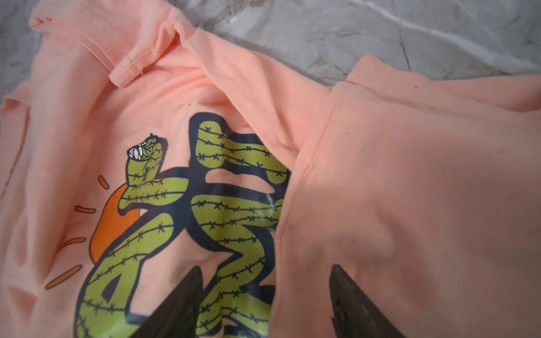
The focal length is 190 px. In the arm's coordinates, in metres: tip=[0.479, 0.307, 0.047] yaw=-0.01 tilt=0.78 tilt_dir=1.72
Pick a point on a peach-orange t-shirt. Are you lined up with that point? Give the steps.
Peach-orange t-shirt: at (181, 156)
Where the gripper would land if lowered straight down: (268, 269)
Gap right in the image ≈ -0.048 m
Gap up in the image ≈ 0.060 m
Image right, in the arm's axes = (cos(yaw), sin(yaw)) = (cos(-0.01), sin(-0.01)) = (1.000, -0.010)
Image up, in the arm's axes = (-sin(yaw), cos(yaw)) = (0.010, 1.000)
Move = gap right · image right + gap up · image up = -0.048 · (1.000, -0.010) + 0.060 · (0.010, 1.000) = (-0.047, 0.060) m
Goal = tip + move = (0.479, 0.307) + (-0.047, 0.060) = (0.432, 0.367) m
Length of the move = √((-0.047)² + 0.060²) = 0.076 m
Lined up (within 0.02 m)? 0.076 ≥ 0.02, so no
